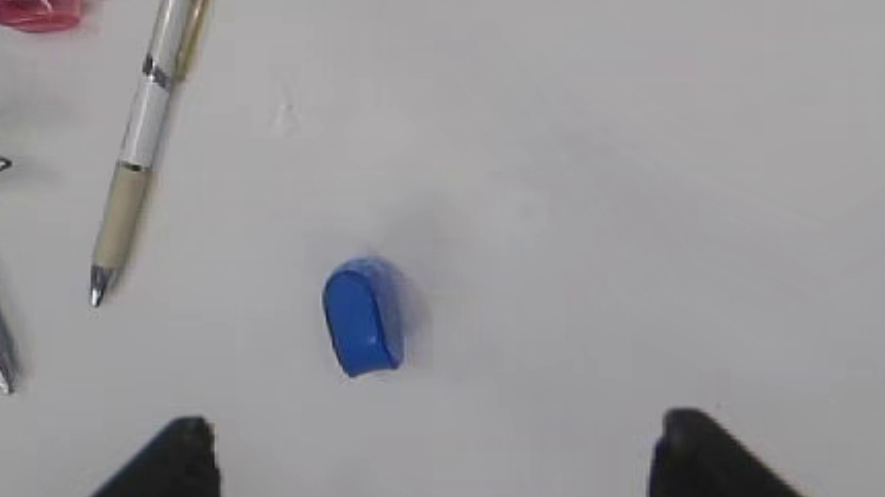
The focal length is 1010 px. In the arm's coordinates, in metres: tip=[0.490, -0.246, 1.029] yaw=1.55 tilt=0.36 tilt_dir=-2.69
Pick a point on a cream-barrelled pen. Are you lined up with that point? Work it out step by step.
Cream-barrelled pen: at (147, 116)
Going straight down, the gripper lands at: (531, 231)
Offset right in the image ≈ -0.141 m
Offset up in the image ≈ 0.042 m
Image right, in the arm's axes = (cos(yaw), sin(yaw)) = (cos(1.55), sin(1.55)) = (0.021, 1.000)
Image up, in the arm's axes = (-sin(yaw), cos(yaw)) = (-1.000, 0.021)
Move = offset right * image right + offset up * image up = -0.141 * (0.021, 1.000) + 0.042 * (-1.000, 0.021) = (-0.045, -0.140) m
Goal = tip + move = (0.490, -0.246) + (-0.045, -0.140) = (0.445, -0.386) m
Distance to move = sqrt((-0.045)^2 + (-0.140)^2) = 0.147 m
Lined up (within 0.02 m)? 0.147 >= 0.02, so no
